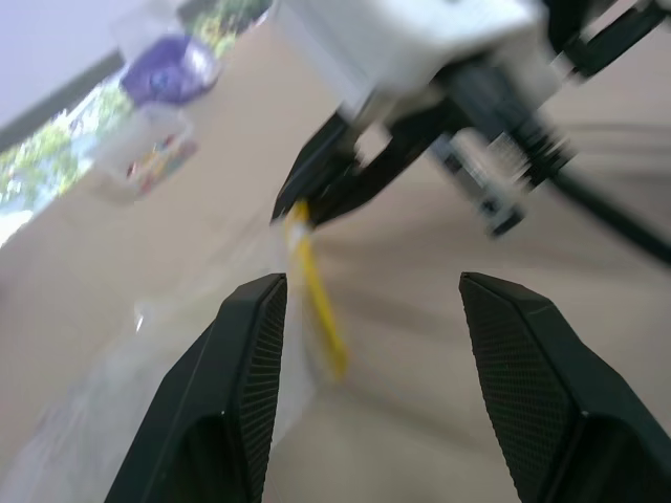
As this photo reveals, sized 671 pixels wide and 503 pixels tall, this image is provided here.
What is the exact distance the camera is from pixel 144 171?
0.44 metres

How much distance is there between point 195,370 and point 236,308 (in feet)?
0.05

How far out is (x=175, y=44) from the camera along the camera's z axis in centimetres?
53.2

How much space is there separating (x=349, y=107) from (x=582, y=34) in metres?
0.11

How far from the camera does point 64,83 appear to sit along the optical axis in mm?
682

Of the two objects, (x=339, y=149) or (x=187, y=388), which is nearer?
(x=187, y=388)

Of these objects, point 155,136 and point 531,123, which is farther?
point 155,136

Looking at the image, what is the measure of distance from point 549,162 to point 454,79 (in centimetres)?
3.4

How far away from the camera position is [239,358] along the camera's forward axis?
6.5cm

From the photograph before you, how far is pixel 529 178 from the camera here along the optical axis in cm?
11.2

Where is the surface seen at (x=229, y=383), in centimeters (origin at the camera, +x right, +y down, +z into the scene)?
(-1.6, 2.0, 6.2)

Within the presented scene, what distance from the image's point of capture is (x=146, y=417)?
6.0cm

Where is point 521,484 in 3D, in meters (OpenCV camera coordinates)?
(0.032, 0.041, 0.072)

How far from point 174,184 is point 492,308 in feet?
1.24

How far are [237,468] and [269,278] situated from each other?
0.131 feet

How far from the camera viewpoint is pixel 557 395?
6.1 centimetres

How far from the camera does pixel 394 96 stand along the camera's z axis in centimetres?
11.8

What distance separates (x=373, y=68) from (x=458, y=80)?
0.02 m

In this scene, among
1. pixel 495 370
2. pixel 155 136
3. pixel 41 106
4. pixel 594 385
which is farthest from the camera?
pixel 41 106

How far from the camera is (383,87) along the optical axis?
0.11 metres

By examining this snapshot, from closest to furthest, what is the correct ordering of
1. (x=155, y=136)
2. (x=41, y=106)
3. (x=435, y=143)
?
(x=435, y=143) → (x=155, y=136) → (x=41, y=106)

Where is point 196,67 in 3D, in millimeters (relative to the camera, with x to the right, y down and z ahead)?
(-180, -239, 532)

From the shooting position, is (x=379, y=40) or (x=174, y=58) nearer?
(x=379, y=40)
